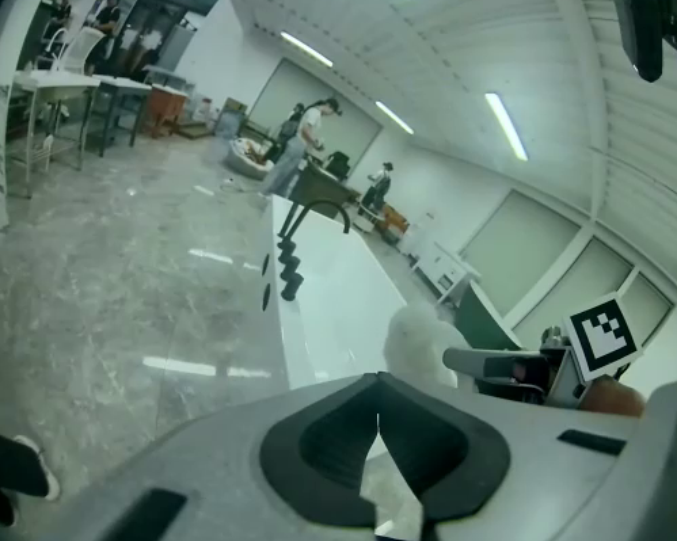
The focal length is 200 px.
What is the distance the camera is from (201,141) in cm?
340.7

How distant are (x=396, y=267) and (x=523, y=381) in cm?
350.9

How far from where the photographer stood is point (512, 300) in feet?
8.708

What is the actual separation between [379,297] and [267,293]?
2.322 feet

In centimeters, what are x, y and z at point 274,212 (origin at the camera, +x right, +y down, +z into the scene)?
(-36.4, -32.8, 113.9)

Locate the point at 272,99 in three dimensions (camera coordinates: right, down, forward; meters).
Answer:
(-1.955, -4.640, 4.668)

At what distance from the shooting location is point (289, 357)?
48.5 cm

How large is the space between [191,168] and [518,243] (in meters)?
5.128

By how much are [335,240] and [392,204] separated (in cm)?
457.9

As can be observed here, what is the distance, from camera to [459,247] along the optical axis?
3.677 meters

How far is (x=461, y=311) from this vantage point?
269.4 cm

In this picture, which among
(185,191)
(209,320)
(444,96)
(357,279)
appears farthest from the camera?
(444,96)

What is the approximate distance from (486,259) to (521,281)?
772 mm

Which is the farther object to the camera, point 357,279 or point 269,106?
point 269,106

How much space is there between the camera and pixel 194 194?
74.50 inches

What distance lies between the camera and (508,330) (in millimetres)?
2202

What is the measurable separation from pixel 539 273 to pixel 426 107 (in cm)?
376.7

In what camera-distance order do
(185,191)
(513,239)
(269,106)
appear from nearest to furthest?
1. (185,191)
2. (513,239)
3. (269,106)

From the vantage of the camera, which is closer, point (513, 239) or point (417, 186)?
point (513, 239)

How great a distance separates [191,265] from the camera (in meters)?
1.241

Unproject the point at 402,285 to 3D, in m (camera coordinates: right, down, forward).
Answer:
(0.968, 0.229, 3.018)

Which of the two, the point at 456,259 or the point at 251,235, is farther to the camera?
the point at 456,259

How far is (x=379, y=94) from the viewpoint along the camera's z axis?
4.035 meters
